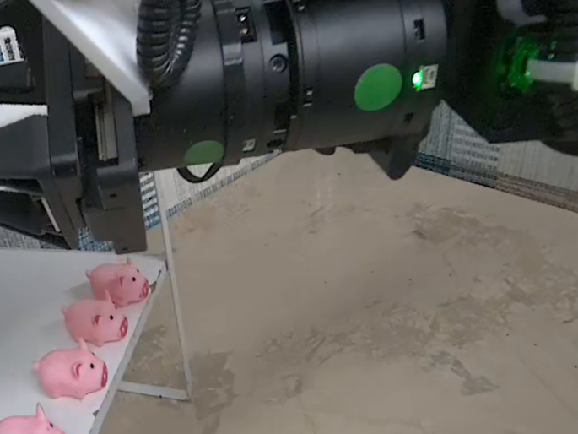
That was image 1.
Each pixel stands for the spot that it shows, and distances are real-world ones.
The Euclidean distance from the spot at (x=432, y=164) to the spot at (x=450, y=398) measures 490 mm.
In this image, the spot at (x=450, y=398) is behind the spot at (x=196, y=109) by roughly 393 mm.
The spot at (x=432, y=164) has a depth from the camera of 1022 mm.
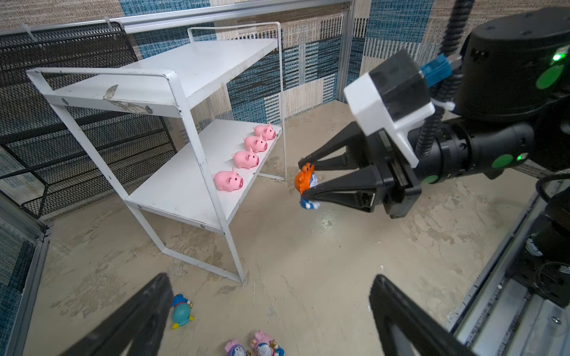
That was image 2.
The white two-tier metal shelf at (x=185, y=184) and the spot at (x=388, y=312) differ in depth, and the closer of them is the spot at (x=388, y=312).
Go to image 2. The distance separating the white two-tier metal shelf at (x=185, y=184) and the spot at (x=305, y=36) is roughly 716 mm.
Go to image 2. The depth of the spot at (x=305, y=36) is 771 mm.
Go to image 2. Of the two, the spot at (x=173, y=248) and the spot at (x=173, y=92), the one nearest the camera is the spot at (x=173, y=92).
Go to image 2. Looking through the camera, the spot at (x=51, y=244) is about 494 mm away.
